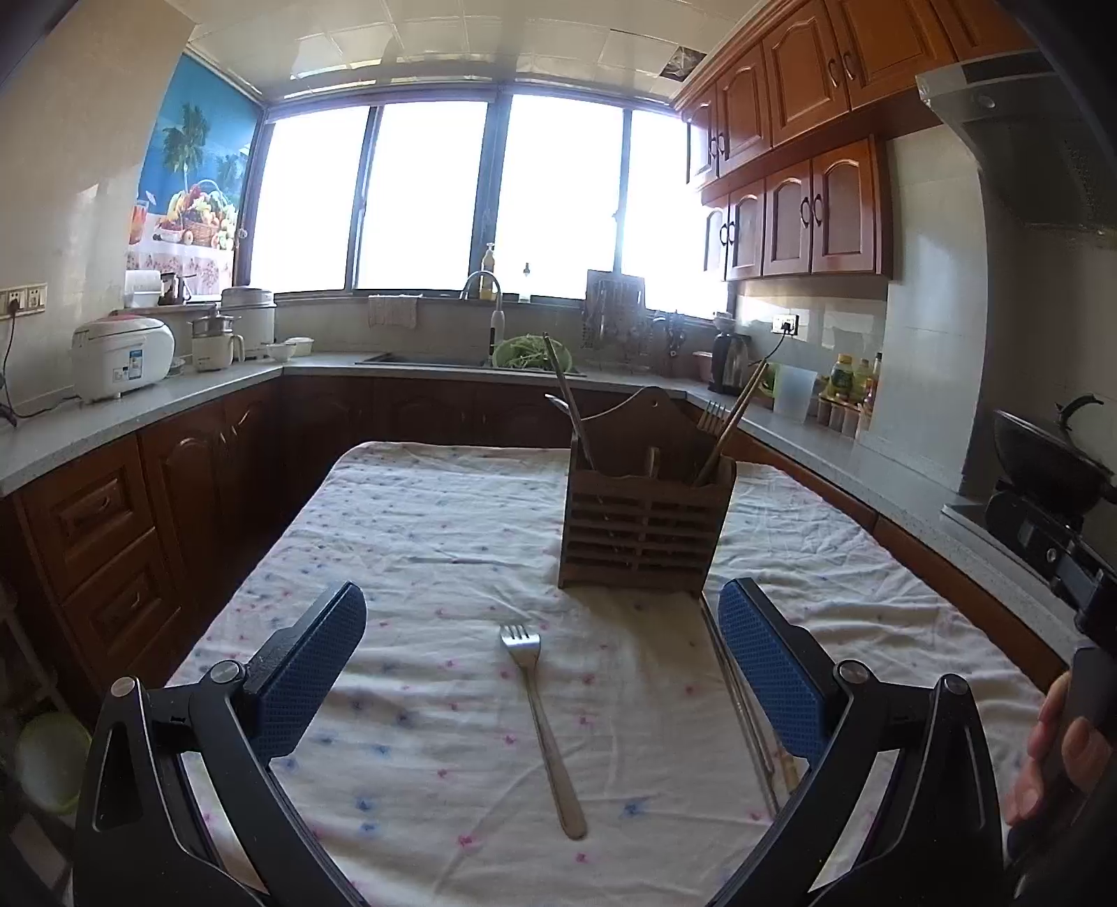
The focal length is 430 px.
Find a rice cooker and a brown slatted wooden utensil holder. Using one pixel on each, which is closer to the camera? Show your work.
Rice cooker: pixel (253, 307), depth ≈ 140.4 cm
Brown slatted wooden utensil holder: pixel (630, 530), depth ≈ 36.7 cm
Comparison: 36.7 < 140.4
Closer: brown slatted wooden utensil holder
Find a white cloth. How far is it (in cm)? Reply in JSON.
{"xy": [417, 776], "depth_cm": 18.6}
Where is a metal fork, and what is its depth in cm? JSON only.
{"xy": [521, 644], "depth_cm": 29.3}
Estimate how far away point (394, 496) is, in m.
0.542
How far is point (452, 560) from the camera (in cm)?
41.0
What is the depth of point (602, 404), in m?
1.425
